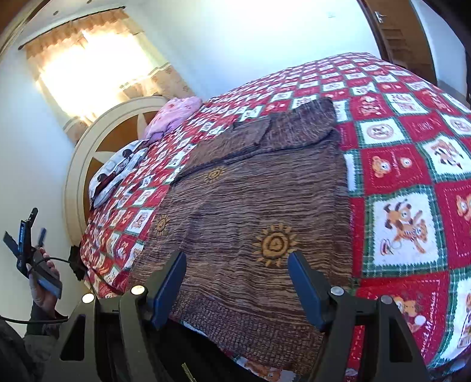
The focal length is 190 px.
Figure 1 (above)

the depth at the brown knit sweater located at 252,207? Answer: roughly 10.5 inches
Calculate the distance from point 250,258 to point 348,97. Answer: roughly 18.2 inches
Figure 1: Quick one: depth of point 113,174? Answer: roughly 40.9 inches
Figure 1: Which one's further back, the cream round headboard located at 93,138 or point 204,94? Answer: point 204,94
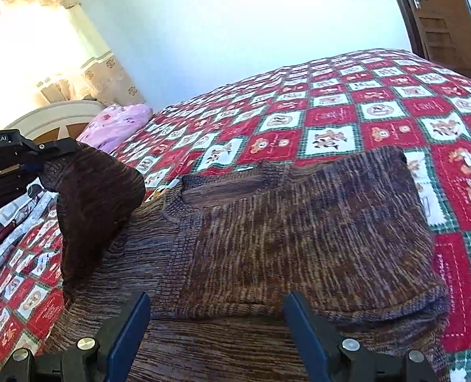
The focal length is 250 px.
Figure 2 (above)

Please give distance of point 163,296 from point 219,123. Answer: roughly 20.0 inches
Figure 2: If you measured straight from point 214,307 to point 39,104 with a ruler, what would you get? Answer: roughly 70.4 inches
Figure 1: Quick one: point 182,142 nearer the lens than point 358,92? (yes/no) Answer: no
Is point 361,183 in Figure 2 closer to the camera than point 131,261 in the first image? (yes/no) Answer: yes
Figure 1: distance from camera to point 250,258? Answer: roughly 8.1 inches
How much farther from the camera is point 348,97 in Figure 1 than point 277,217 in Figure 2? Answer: 5.6 inches
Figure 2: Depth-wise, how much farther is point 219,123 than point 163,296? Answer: roughly 16.8 inches
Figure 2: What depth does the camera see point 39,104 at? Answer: roughly 47.0 inches
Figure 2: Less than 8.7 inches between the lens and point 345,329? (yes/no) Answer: yes
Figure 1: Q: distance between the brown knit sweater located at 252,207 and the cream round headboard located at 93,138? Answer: roughly 62.5 inches
